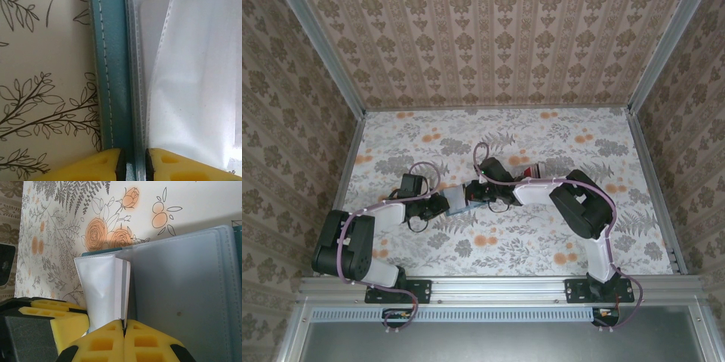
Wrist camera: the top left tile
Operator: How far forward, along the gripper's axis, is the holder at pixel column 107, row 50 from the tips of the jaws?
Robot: roughly 7 millimetres
